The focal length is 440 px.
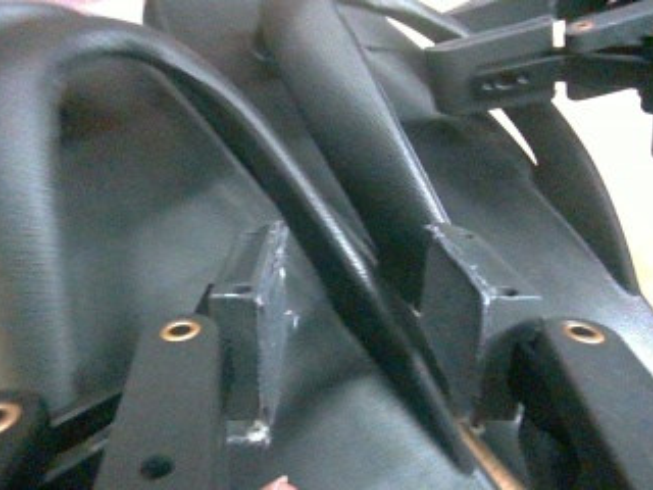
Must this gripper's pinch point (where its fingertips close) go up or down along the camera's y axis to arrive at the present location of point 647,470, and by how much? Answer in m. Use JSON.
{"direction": "down", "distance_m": 0.018}

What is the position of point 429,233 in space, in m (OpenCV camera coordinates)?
(0.022, -0.002, 0.097)

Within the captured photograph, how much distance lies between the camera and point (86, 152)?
15.3cm

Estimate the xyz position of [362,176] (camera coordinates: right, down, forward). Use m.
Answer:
(0.009, -0.018, 0.118)

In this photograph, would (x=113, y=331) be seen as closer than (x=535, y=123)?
Yes

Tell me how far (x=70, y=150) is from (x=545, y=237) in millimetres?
176

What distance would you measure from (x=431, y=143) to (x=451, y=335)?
102 millimetres

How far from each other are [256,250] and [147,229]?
0.07 metres

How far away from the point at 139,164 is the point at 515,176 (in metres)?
0.14

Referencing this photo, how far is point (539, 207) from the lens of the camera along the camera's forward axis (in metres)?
0.17

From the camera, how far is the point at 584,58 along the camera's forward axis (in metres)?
0.12

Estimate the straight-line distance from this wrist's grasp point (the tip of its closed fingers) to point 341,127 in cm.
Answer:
3.8

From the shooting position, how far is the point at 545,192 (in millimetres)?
174

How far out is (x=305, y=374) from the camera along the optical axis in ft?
0.41

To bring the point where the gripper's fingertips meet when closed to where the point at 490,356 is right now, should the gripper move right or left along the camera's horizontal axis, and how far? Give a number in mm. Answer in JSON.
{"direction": "right", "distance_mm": 22}

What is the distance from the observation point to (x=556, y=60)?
12.4cm

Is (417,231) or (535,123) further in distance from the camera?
(535,123)

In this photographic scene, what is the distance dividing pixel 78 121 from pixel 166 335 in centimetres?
12.4

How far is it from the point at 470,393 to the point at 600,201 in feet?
0.40

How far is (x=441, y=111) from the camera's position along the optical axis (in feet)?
0.49

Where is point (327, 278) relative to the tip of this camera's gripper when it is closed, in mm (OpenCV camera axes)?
(-7, 3, 12)

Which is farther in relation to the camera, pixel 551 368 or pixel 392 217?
pixel 392 217

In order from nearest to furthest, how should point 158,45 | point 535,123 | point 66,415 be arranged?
point 66,415
point 158,45
point 535,123

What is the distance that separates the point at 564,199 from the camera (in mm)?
171

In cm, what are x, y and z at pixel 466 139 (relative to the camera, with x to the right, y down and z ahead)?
(5.5, -4.1, 17.6)

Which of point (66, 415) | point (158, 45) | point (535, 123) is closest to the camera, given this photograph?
point (66, 415)

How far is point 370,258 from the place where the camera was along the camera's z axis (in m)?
0.12
